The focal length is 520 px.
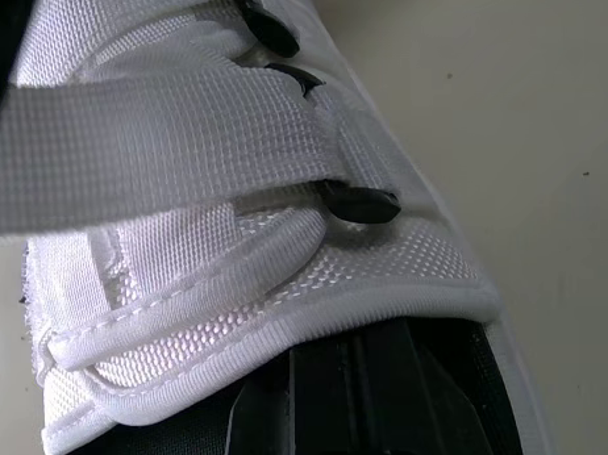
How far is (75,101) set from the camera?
6.7 centimetres

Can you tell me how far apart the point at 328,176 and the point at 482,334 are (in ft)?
0.136

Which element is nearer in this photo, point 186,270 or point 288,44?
point 186,270

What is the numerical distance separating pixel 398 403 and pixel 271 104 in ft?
0.148

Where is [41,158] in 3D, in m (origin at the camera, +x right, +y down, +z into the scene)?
(-0.034, -0.009, 0.066)

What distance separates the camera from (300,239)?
0.232 ft

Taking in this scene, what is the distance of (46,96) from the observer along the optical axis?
0.067m

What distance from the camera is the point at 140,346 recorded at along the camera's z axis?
7.7 centimetres

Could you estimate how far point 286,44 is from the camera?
0.340 feet

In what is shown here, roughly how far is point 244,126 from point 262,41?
0.037 metres

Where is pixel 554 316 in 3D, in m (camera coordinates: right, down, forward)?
(0.051, 0.018, 0.106)

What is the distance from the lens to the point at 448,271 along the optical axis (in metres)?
0.080

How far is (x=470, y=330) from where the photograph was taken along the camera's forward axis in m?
0.086

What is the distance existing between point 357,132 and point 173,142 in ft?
0.108

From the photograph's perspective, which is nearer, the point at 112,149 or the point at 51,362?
the point at 112,149

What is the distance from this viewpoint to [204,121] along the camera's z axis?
0.230ft

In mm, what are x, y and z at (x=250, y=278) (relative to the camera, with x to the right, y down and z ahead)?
(-7, 7, 69)

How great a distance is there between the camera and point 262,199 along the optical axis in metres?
0.073

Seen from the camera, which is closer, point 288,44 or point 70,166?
point 70,166
